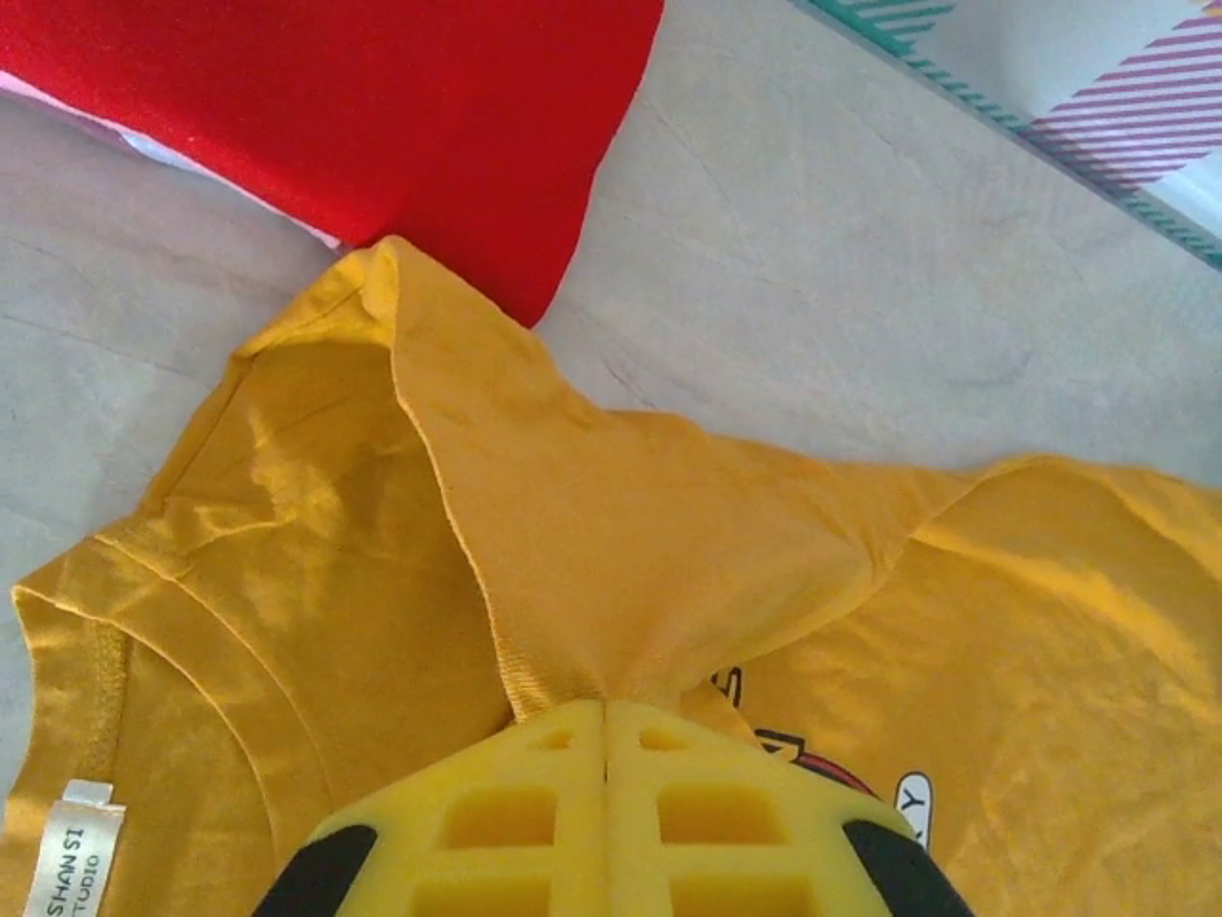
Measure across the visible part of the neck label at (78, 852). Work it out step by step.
Real span ≈ 1.7 cm
Opposite edges: (40, 842), (110, 862)
Apparent span = √((110 - 40)² + (862 - 842)²) = 73 px
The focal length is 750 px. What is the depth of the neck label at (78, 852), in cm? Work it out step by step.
Distance from the camera = focal length · real span / apparent span = 750 · 1.7 / 73 = 17.5 cm
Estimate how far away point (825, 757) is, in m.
0.283
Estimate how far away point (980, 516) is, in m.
0.333
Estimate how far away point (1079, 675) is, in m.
0.342
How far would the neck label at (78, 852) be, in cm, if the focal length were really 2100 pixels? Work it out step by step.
Distance from the camera = focal length · real span / apparent span = 2100 · 1.7 / 73 = 48.9 cm
